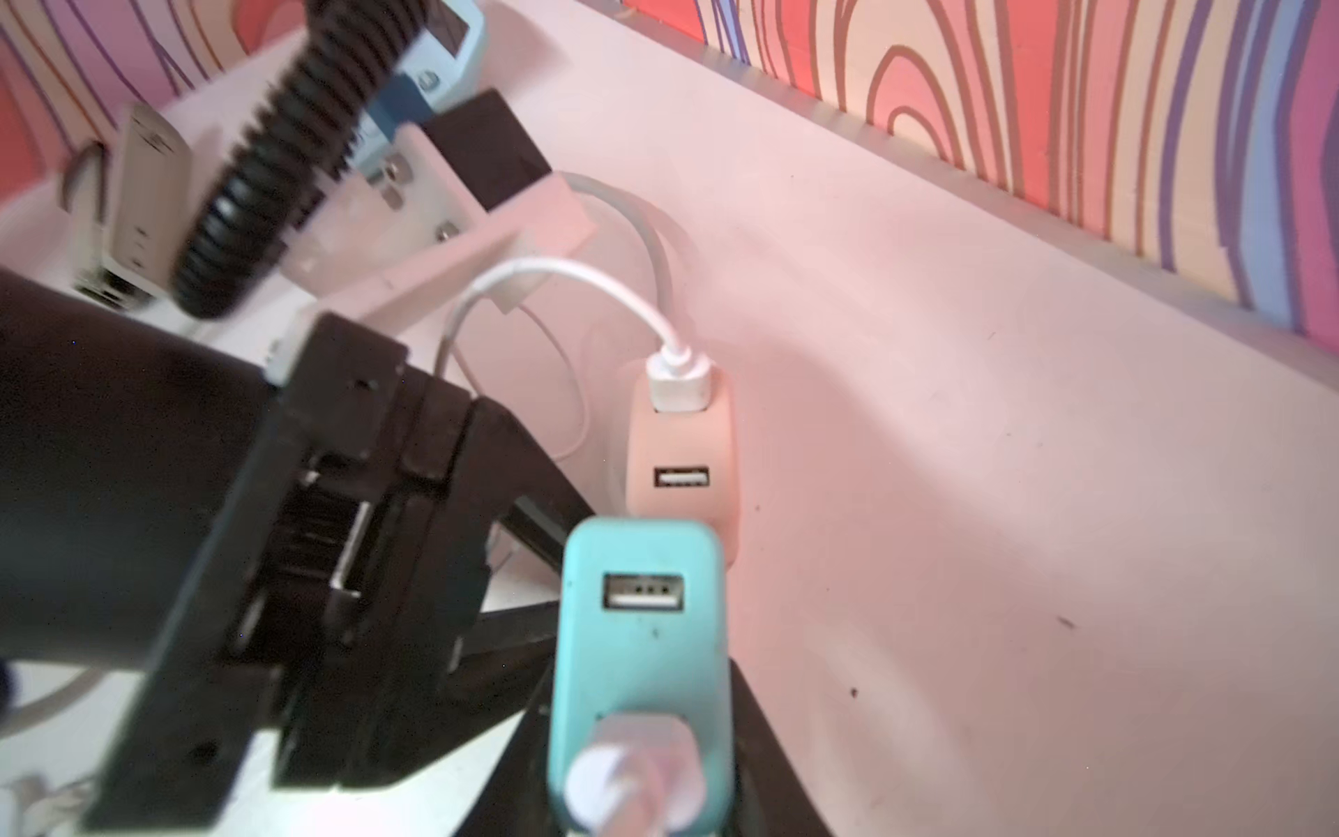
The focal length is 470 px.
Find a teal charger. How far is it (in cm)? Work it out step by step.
Location: (644, 658)
Opposite edges: (555, 672), (728, 679)
Size in the image = √((728 - 555)² + (679 - 672)²) = 173 px
Real size ≈ 2.6 cm
Depth = focal length · real size / size in the image = 470 · 2.6 / 173 = 7.1 cm
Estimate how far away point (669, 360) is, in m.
0.10
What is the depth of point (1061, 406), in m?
0.17
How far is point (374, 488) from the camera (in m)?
0.09
